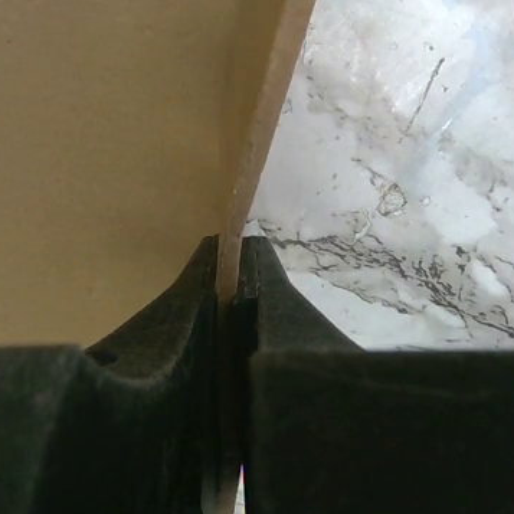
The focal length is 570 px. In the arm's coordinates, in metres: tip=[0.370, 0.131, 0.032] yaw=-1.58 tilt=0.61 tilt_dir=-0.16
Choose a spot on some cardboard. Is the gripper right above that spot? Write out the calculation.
Cardboard: at (51, 35)
Spot straight below the gripper: (230, 224)
Error right in the image ≈ -0.043 m
Error up in the image ≈ 0.054 m
Image right, in the arm's axes = (cos(yaw), sin(yaw)) = (cos(-1.58), sin(-1.58)) = (-0.009, -1.000)
Image up, in the arm's axes = (-sin(yaw), cos(yaw)) = (1.000, -0.009)
Move = error right × image right + error up × image up = -0.043 × (-0.009, -1.000) + 0.054 × (1.000, -0.009) = (0.054, 0.043) m
New position = tip + move = (0.370, 0.131) + (0.054, 0.043) = (0.424, 0.174) m
Distance to move = √(0.054² + 0.043²) = 0.069 m
Lined up (within 0.02 m)? 0.069 ≥ 0.02, so no
